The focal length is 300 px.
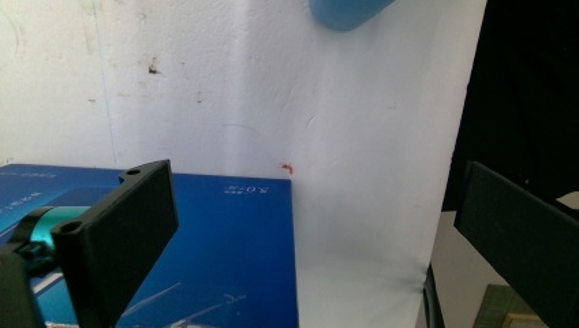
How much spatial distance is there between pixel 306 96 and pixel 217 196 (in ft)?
0.349

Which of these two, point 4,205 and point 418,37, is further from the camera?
point 418,37

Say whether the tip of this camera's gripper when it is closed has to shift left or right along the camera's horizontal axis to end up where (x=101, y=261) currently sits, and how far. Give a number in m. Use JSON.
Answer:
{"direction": "left", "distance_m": 0.048}

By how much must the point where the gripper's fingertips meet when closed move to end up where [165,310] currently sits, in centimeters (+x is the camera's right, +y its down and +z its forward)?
(-5.8, 5.0, 0.1)

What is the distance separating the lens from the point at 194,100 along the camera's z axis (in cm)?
24.3

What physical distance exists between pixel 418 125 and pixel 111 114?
25.8cm

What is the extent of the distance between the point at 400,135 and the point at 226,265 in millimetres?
184

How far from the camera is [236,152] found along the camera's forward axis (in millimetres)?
256

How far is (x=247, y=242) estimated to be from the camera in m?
0.164

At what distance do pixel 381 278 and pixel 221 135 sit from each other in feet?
0.687

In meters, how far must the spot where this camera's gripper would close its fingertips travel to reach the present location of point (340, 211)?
0.170

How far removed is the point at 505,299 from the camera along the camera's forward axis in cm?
106.8

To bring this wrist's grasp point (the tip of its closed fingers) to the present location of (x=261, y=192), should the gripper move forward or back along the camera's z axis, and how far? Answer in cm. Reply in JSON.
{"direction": "forward", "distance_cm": 11.9}

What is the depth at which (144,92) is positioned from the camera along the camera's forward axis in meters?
0.240

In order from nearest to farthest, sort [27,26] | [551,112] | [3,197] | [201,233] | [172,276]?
[172,276] < [201,233] < [3,197] < [27,26] < [551,112]

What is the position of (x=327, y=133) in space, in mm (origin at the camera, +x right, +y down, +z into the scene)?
(32, -26, 253)

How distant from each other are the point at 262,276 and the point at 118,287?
0.082m

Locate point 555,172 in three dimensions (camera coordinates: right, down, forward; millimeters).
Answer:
(288, 10, 319)

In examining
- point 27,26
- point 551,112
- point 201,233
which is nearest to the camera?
point 201,233

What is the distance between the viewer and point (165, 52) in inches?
9.11

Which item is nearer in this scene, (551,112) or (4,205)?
(4,205)

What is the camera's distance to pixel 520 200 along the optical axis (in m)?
0.074

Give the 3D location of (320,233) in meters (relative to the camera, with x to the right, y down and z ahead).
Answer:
(0.029, 0.065, 0.281)

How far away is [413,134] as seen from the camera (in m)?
0.255

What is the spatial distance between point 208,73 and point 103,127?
0.333 feet

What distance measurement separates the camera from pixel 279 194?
0.754ft

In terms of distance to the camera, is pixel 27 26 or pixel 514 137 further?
pixel 514 137
